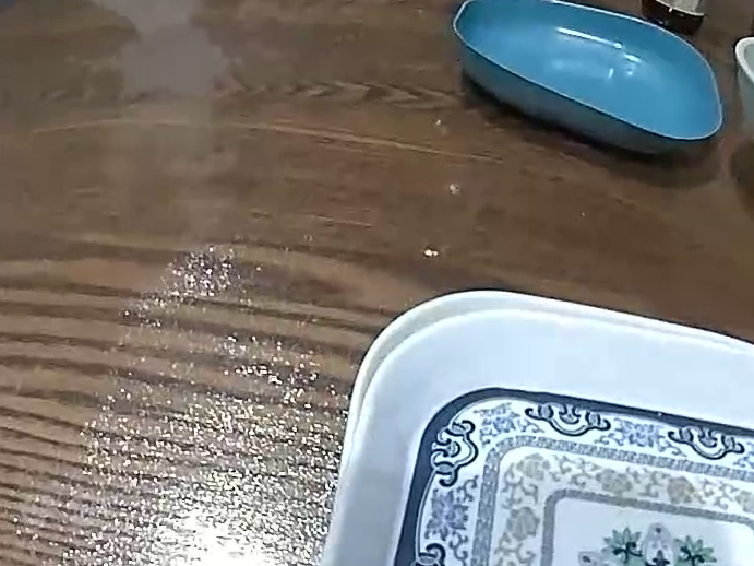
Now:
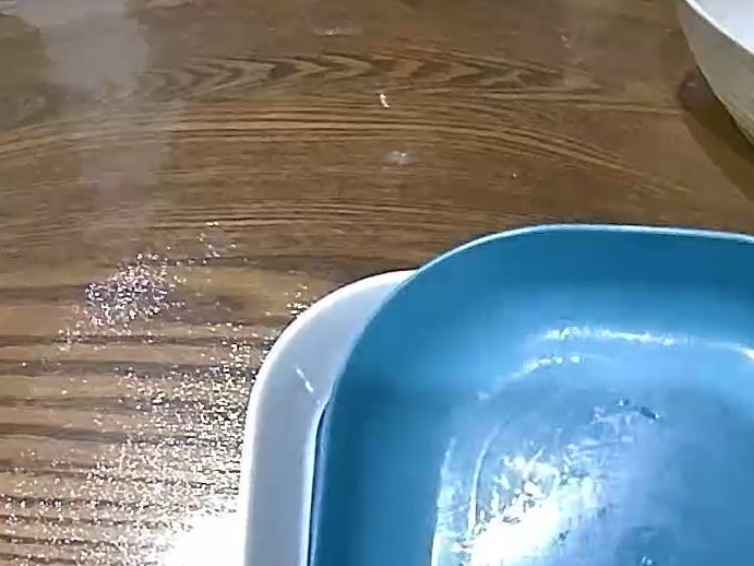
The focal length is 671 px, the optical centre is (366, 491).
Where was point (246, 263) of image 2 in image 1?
[339, 256]
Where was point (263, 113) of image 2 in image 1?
[358, 128]
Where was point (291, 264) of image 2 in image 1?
[381, 263]
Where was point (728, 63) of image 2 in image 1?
out of view
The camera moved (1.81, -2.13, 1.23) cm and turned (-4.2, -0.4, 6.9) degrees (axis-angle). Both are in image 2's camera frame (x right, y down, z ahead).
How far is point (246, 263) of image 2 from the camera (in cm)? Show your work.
In image 1: (339, 256)
Lens distortion: too large to triangulate
Depth by eye ≈ 18.6 cm
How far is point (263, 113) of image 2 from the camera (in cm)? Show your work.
In image 1: (358, 128)
Lens distortion: too large to triangulate
Depth by eye ≈ 21.7 cm
